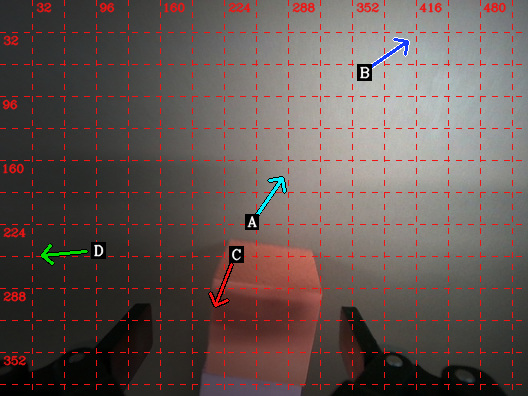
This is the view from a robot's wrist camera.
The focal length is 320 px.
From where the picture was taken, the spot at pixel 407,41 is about 193 mm away.
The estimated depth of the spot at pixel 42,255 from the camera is 238 mm.
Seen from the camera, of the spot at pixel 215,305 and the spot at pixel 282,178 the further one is the spot at pixel 282,178.
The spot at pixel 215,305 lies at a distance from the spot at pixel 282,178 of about 92 mm.
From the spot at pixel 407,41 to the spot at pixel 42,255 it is 292 mm.
